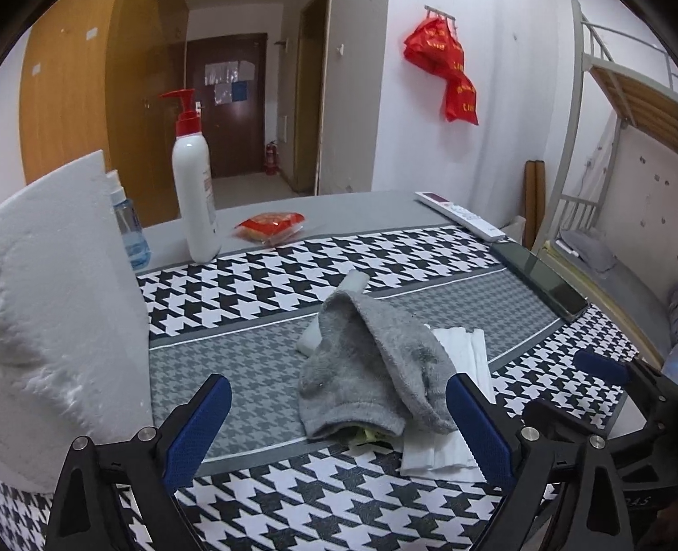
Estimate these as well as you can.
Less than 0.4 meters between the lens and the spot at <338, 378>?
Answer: Yes.
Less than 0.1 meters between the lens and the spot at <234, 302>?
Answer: No.
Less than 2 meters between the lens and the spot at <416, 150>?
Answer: Yes.
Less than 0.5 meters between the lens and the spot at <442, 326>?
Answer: Yes.
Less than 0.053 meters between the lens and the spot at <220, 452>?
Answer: No.
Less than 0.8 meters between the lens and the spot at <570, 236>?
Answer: No.
